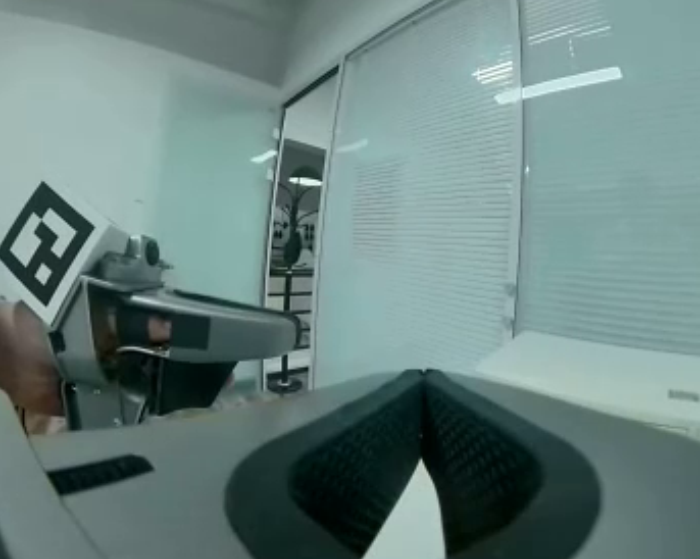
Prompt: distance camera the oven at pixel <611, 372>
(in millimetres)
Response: 357

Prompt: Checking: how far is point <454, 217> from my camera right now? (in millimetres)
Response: 941

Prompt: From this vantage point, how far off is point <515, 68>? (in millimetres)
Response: 711

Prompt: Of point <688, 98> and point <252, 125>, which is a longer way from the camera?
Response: point <252, 125>

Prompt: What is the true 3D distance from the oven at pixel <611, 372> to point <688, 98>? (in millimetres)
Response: 647

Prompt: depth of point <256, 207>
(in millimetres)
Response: 2270

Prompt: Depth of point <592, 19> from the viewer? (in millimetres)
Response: 488

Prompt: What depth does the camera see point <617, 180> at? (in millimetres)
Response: 523

